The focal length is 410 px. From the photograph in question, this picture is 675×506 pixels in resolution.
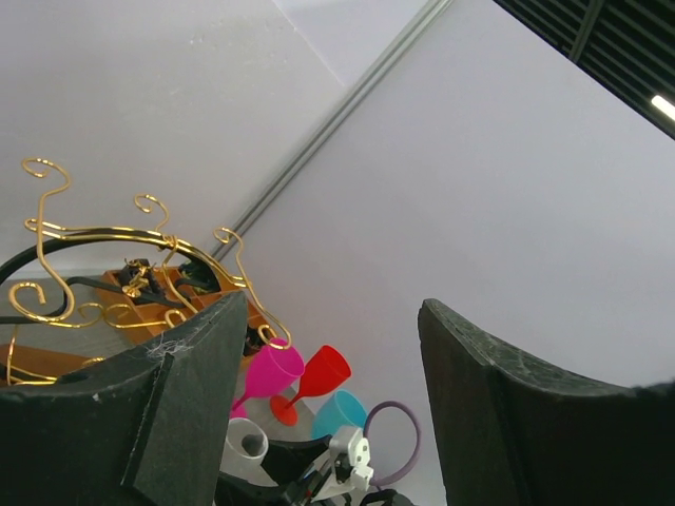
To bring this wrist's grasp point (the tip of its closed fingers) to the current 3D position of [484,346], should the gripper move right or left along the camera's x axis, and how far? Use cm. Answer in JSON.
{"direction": "right", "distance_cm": 3.7}

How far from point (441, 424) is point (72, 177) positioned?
0.672 meters

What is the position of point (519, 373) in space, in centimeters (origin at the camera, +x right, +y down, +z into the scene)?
(3.5, 2.3, 8.0)

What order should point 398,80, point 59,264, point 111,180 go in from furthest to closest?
point 398,80 > point 59,264 > point 111,180

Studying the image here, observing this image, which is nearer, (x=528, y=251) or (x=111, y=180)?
(x=111, y=180)

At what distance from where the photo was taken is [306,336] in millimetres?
1024

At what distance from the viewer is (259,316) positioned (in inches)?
39.32

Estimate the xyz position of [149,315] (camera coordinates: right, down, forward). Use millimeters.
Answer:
(-347, 112, 757)

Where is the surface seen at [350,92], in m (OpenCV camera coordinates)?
(0.030, -0.382, 0.968)

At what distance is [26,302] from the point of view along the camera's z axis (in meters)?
0.623

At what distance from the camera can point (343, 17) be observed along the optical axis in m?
0.762

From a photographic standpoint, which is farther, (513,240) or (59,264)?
(513,240)

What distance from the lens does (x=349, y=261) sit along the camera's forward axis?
988mm

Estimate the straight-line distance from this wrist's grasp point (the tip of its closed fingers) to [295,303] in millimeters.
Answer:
896

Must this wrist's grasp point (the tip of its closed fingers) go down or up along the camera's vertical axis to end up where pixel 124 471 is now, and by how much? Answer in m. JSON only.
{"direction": "down", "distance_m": 0.019}

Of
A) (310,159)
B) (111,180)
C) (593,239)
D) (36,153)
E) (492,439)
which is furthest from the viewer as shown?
(310,159)

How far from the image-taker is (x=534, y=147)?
85.6 centimetres

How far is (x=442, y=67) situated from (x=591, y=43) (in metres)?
2.305

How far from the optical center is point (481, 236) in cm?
89.0

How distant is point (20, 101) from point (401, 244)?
715mm

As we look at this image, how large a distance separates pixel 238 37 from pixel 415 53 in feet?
1.534

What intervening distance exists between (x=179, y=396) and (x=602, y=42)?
324.7 cm

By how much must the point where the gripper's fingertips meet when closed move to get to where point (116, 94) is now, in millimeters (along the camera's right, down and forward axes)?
(-300, -236, 409)

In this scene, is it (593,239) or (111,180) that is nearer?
(111,180)

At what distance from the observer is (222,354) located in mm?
118

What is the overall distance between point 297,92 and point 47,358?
0.634 m

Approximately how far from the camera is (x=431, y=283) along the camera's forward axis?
92.5 cm
